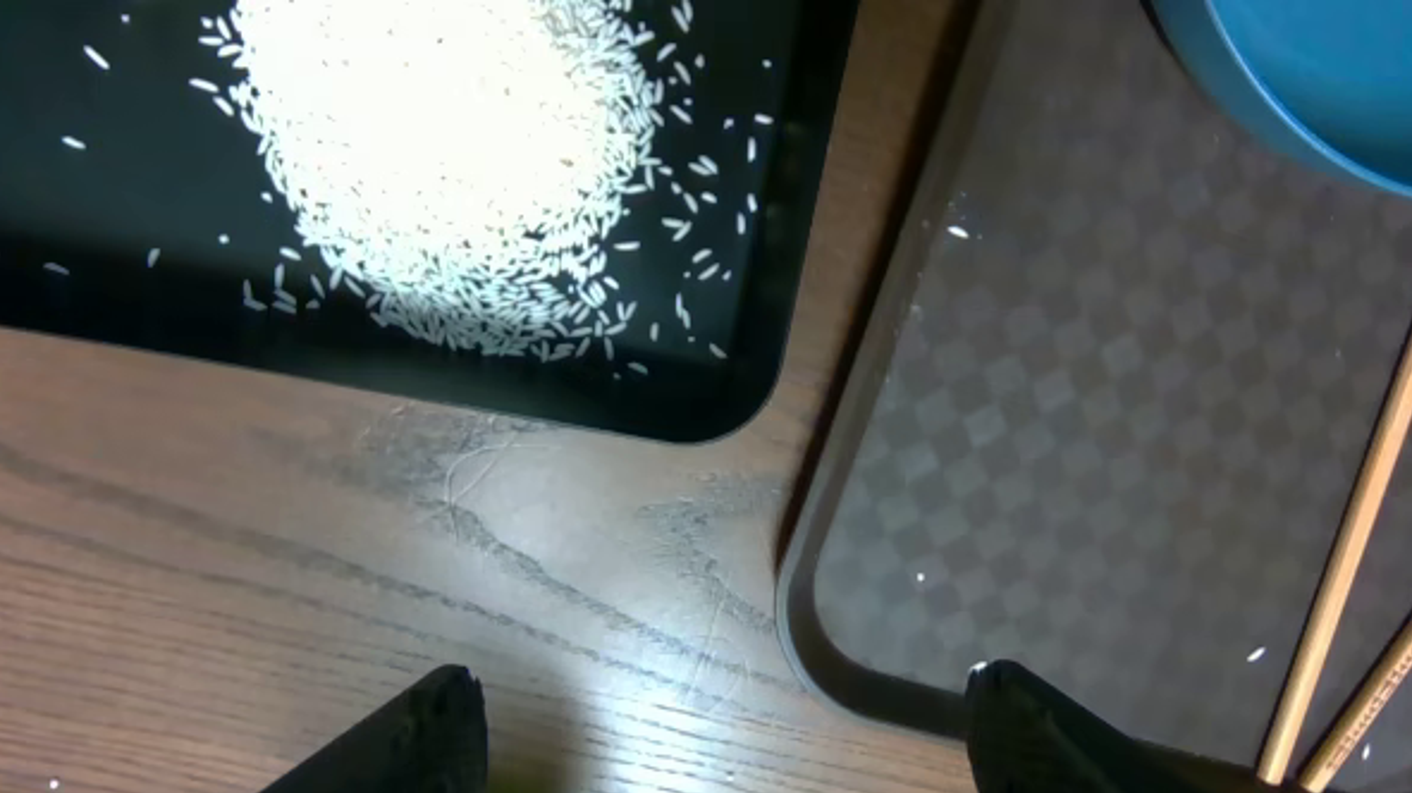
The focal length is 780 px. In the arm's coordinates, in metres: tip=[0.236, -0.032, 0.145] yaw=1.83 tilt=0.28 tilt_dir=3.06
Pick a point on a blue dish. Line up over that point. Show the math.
Blue dish: at (1343, 75)
Spot straight below the gripper: (670, 442)
Offset right in the picture ≈ 0.208 m
Offset up in the picture ≈ 0.116 m
Picture right, in the arm's axes = (cos(yaw), sin(yaw)) = (cos(1.83), sin(1.83)) = (-0.256, 0.967)
Picture up, in the arm's axes = (-sin(yaw), cos(yaw)) = (-0.967, -0.256)
Move = offset right · picture right + offset up · picture up = 0.208 · (-0.256, 0.967) + 0.116 · (-0.967, -0.256) = (-0.165, 0.171) m
Goal = tip + move = (0.236, -0.032) + (-0.165, 0.171) = (0.071, 0.139) m
Length of the move = √((-0.165)² + 0.171²) = 0.238 m
Lined up before the move (within 0.02 m)? 0.238 ≥ 0.02, so no
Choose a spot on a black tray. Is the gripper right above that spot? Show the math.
Black tray: at (166, 182)
Spot straight below the gripper: (670, 442)
Offset right in the picture ≈ -0.144 m
Offset up in the picture ≈ 0.078 m
Picture right, in the arm's axes = (cos(yaw), sin(yaw)) = (cos(1.83), sin(1.83)) = (-0.256, 0.967)
Picture up, in the arm's axes = (-sin(yaw), cos(yaw)) = (-0.967, -0.256)
Move = offset right · picture right + offset up · picture up = -0.144 · (-0.256, 0.967) + 0.078 · (-0.967, -0.256) = (-0.039, -0.159) m
Goal = tip + move = (0.236, -0.032) + (-0.039, -0.159) = (0.197, -0.191) m
Length of the move = √((-0.039)² + (-0.159)²) = 0.164 m
Lined up (within 0.02 m)? 0.164 ≥ 0.02, so no
